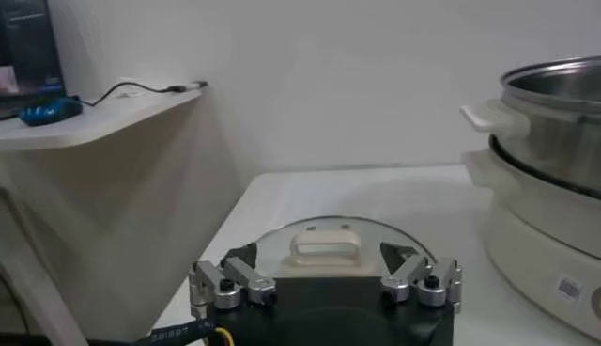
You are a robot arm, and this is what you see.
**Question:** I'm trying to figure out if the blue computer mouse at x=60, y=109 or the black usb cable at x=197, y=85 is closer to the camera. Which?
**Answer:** That would be the blue computer mouse.

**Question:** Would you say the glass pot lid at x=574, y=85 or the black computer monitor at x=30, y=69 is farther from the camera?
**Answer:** The black computer monitor, I'd say.

